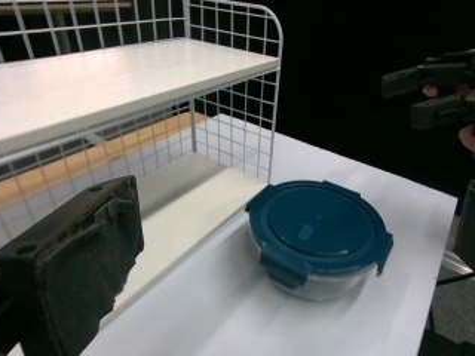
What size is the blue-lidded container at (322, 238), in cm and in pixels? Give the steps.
True size ≈ 13.9 cm
Opposite edges: (307, 181), (338, 297)
Size in the image = √((338 − 307)² + (297 − 181)²) = 120 px
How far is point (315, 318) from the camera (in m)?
0.324
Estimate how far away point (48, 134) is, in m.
0.195
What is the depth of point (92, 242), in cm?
6.9
